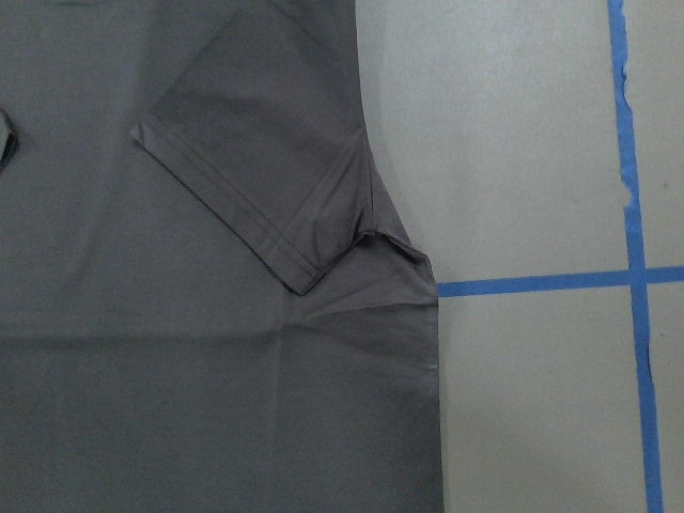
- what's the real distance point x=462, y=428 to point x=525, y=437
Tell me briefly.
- The distance is about 41 millimeters.
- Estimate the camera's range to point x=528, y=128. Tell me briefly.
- The camera is 325 millimeters from point x=528, y=128.
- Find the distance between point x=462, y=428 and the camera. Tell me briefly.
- Somewhere near 329 millimeters.
